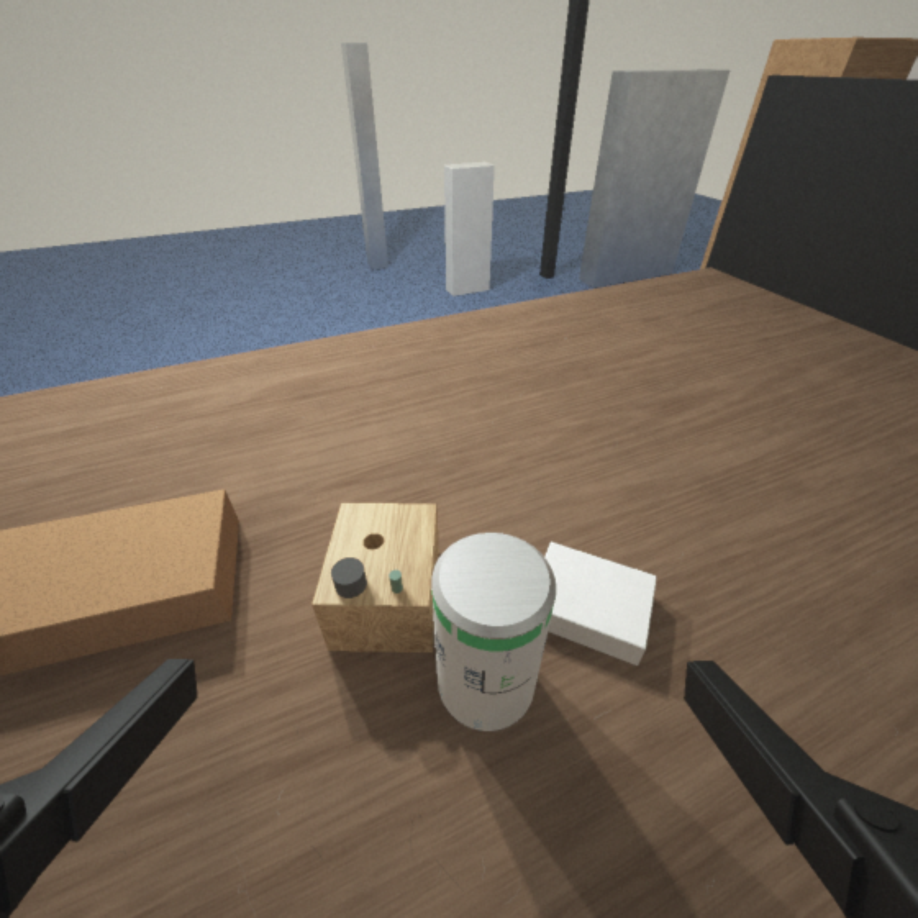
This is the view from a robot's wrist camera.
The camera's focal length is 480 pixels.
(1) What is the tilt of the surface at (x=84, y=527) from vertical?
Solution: approximately 90°
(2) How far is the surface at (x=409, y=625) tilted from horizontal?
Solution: approximately 90°
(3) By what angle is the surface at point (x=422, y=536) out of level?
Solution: approximately 0°
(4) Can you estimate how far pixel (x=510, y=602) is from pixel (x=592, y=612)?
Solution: approximately 132 mm
